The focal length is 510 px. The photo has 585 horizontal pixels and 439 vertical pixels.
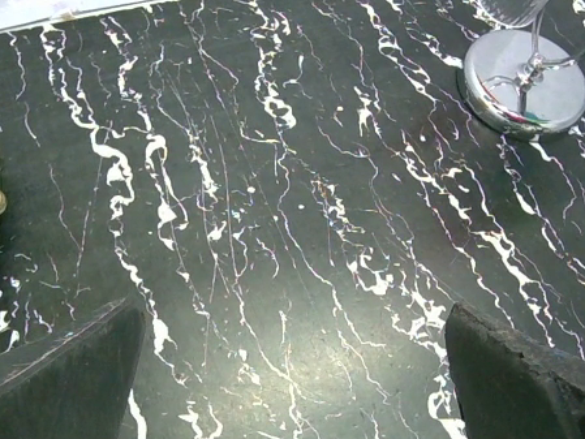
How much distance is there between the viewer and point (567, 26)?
2.099ft

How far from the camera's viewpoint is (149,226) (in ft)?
1.470

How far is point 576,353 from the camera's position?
0.440 m

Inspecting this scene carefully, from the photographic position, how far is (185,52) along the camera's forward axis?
1.788 ft

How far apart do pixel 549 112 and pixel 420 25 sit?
17.9cm

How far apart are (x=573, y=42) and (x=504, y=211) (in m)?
0.279

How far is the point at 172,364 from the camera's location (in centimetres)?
39.6

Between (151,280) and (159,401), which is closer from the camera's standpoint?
(159,401)

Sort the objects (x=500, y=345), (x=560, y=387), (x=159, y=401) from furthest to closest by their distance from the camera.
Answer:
(x=159, y=401) → (x=500, y=345) → (x=560, y=387)

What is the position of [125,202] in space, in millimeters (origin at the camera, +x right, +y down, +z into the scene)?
(-148, -15, 456)

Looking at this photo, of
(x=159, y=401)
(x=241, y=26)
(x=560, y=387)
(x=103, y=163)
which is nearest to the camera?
(x=560, y=387)

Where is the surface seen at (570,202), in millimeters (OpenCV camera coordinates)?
(282, -17, 515)

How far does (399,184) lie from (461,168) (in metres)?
0.072

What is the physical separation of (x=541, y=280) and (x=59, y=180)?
450 millimetres

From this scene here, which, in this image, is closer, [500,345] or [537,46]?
[500,345]

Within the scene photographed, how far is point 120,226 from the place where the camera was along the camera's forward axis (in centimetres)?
44.5

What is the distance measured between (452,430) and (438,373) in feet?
0.151

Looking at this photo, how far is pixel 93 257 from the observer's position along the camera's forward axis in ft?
1.407

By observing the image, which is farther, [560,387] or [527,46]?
[527,46]

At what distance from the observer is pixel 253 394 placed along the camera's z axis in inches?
15.45

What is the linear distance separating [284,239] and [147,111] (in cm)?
18.7

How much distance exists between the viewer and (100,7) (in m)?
0.560

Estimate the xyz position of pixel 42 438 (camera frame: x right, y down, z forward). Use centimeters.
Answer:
(-4.6, 4.0, 9.1)
